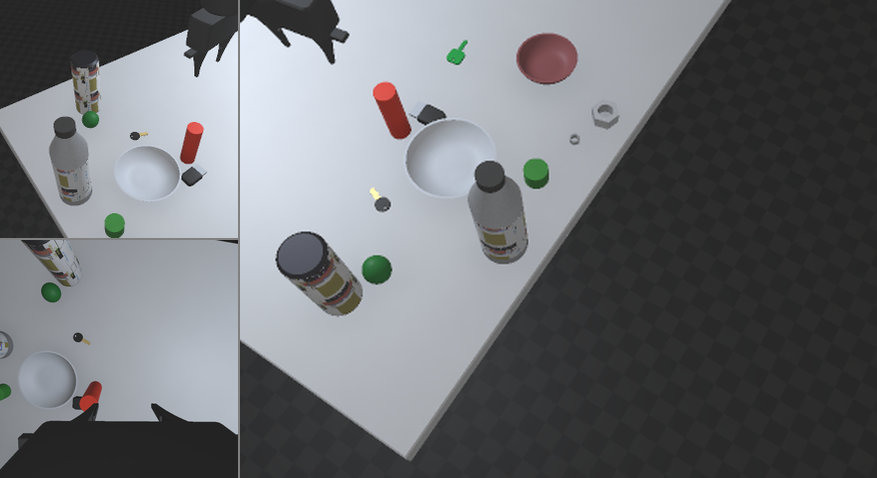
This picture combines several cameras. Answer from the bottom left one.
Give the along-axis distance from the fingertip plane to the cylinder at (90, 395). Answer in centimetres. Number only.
8.1
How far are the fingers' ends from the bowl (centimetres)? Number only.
22.3
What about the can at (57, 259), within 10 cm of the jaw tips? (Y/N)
N.
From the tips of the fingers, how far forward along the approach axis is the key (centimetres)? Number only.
16.4
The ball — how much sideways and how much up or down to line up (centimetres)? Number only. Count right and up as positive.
-12.4, +15.4
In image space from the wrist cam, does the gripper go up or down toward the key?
up
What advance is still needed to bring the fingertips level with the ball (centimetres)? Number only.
13.2
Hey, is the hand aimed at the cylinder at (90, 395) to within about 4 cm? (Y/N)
N.
